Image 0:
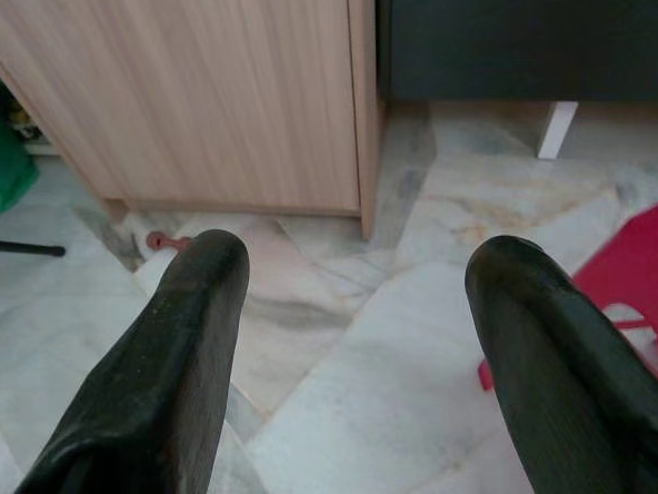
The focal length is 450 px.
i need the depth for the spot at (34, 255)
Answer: approximately 93.8 centimetres
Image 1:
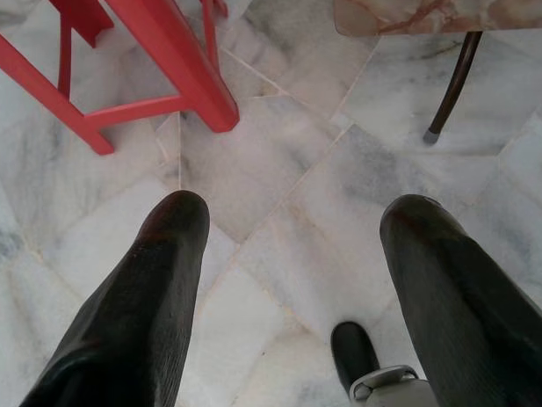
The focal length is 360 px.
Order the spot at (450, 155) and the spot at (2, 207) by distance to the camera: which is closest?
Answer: the spot at (450, 155)
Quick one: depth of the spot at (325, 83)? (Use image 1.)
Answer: approximately 74.7 centimetres
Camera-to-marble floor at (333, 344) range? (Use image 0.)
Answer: approximately 77.5 centimetres
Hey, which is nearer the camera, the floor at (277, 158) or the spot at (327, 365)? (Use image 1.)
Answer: the spot at (327, 365)
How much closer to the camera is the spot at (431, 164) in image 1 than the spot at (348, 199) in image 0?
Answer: 13.8 centimetres
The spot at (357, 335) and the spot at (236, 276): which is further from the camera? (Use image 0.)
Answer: the spot at (357, 335)
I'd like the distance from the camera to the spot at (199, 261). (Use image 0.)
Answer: approximately 8.7 centimetres
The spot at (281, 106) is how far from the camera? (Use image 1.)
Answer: approximately 75.0 centimetres
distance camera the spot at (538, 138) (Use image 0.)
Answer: approximately 103.1 centimetres
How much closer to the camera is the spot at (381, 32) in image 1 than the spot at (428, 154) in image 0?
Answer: 55.6 centimetres
